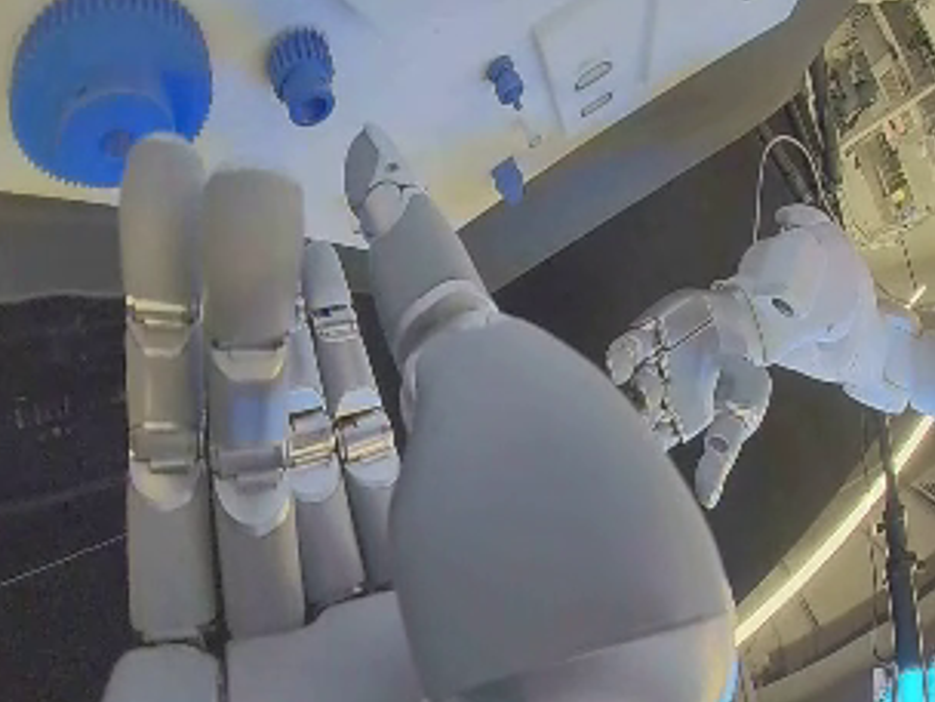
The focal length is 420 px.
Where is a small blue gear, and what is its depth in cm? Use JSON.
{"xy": [299, 66], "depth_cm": 11.6}
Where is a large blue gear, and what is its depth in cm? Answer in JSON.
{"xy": [112, 72], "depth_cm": 7.5}
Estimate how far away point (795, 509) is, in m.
1.041
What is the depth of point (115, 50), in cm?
7.3
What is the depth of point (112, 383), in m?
0.550
